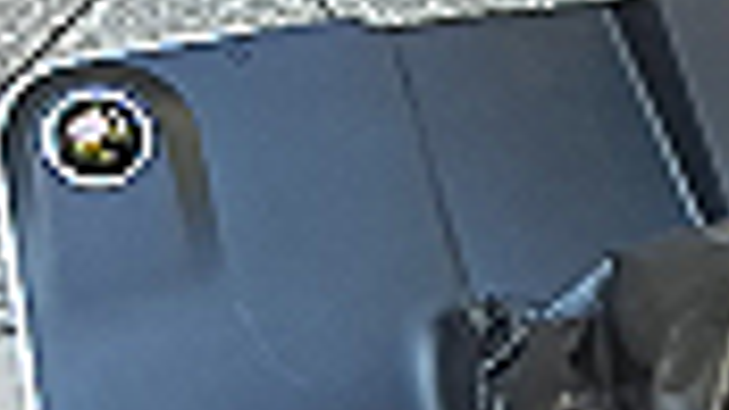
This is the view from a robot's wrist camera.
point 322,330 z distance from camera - 43.6 centimetres
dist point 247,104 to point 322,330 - 14.2 centimetres
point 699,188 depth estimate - 50.6 centimetres
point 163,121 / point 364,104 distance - 11.6 centimetres
